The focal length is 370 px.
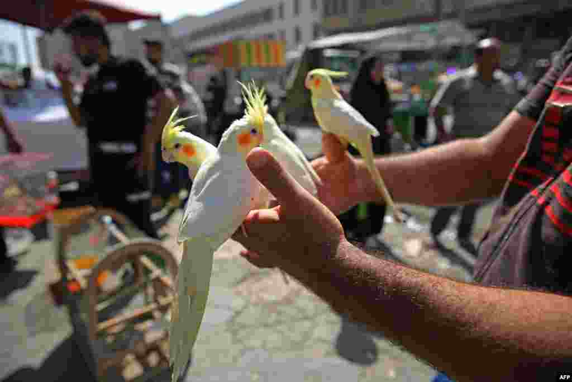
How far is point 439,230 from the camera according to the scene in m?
3.85

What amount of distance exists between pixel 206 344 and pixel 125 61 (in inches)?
84.0

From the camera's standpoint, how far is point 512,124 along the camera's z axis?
4.34ft

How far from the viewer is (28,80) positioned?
5531mm

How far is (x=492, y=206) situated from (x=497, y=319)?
483 cm

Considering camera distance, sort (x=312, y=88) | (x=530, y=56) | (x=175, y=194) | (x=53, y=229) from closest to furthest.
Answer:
(x=312, y=88) → (x=53, y=229) → (x=175, y=194) → (x=530, y=56)

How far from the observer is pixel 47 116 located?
4.98m

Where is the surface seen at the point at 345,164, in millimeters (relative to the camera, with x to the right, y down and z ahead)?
(195, -86, 1224)

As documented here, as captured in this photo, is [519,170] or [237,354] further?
[237,354]

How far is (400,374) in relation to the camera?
2.17 meters

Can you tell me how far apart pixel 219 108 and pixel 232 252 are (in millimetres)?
4272

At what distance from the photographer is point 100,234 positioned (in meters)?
2.99

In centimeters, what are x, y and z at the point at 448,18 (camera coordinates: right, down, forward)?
(948, -1005, 2186)

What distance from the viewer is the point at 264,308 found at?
2883 mm

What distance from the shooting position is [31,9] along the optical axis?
17.5ft

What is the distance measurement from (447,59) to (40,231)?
17.8 m

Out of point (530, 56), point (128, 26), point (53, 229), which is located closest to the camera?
point (53, 229)

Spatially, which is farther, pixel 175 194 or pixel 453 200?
pixel 175 194

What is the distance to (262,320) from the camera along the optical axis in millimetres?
2736

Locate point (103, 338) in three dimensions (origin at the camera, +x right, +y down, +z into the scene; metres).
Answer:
(-1.07, 0.87, 2.21)

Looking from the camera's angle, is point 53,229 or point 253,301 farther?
point 53,229

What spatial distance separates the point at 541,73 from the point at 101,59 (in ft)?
18.1

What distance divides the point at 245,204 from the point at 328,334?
6.91ft
